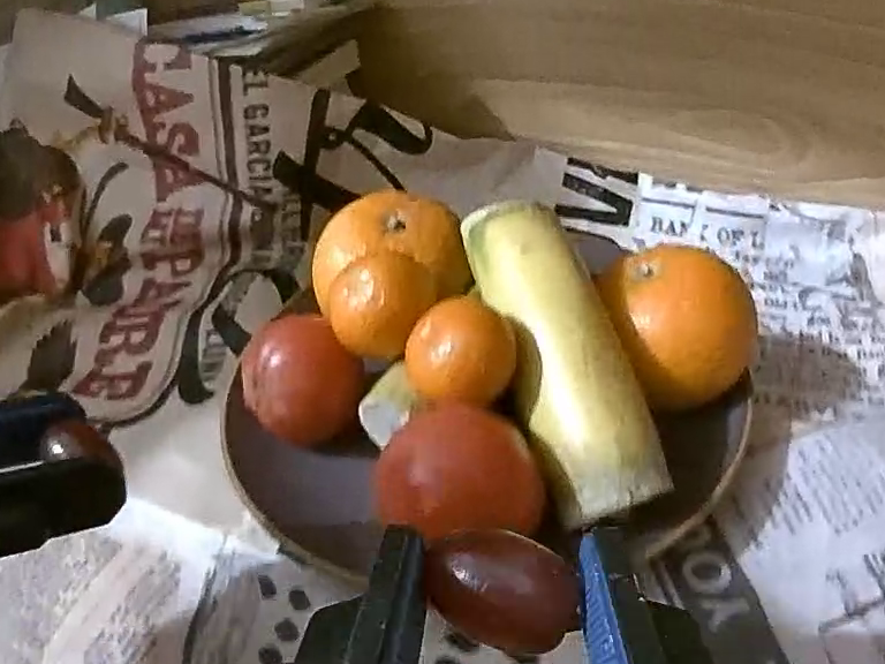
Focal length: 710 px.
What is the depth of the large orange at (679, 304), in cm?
24.4
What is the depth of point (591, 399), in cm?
20.3
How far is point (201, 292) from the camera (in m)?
0.35
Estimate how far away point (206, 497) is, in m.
0.25
